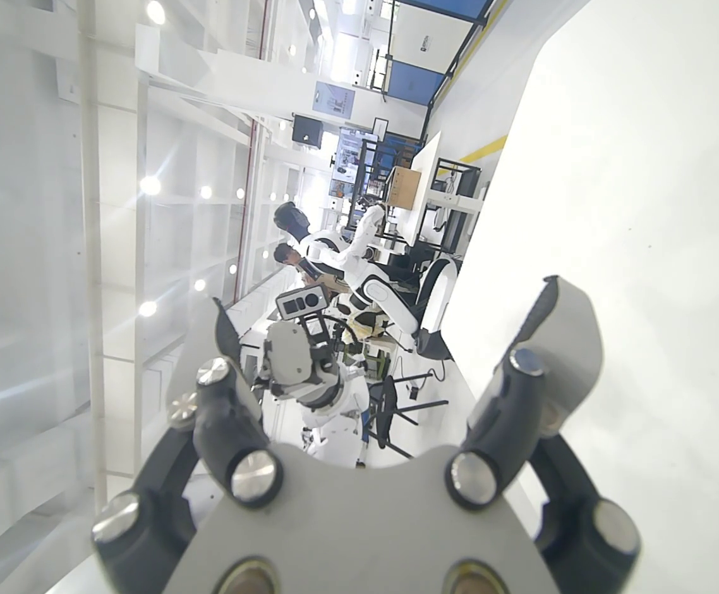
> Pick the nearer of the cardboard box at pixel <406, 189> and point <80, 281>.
the cardboard box at pixel <406, 189>
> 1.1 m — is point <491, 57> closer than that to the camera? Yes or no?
no
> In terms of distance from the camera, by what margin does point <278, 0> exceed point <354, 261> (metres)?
3.01 m
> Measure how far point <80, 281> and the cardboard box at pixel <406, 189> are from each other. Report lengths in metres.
3.65 m
